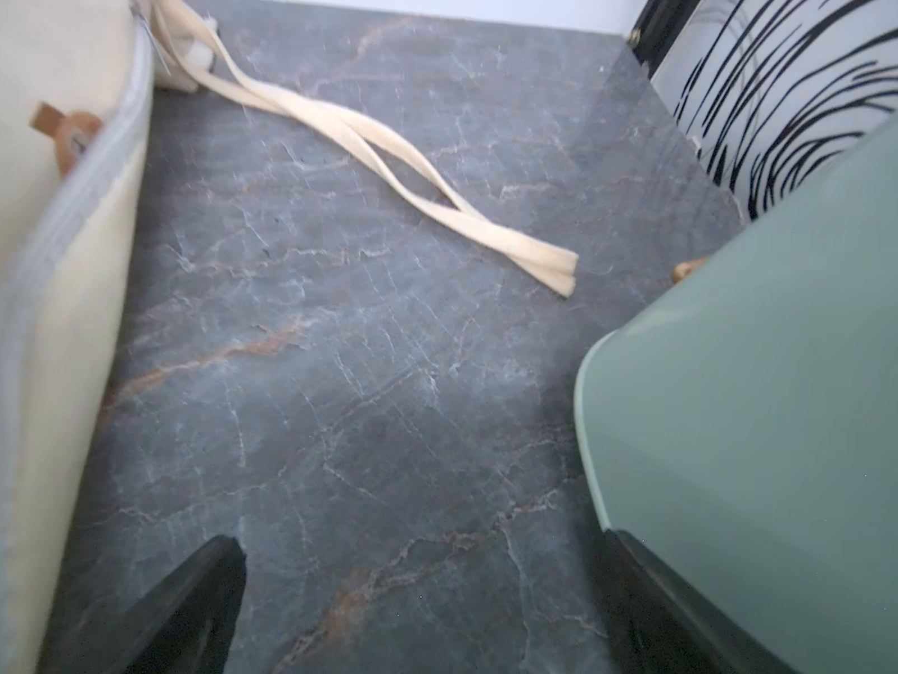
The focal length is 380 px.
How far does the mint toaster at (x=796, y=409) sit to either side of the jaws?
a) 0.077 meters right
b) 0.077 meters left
a)
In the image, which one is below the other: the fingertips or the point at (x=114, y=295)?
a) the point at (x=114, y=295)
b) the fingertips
b)
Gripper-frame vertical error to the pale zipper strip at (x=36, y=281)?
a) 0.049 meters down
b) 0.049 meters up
b)
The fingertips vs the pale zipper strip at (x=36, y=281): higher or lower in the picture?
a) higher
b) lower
b)
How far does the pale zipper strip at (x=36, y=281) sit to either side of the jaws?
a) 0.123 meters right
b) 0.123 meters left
b)
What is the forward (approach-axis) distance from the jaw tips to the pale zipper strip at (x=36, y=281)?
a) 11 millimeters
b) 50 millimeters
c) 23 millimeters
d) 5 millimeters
b)
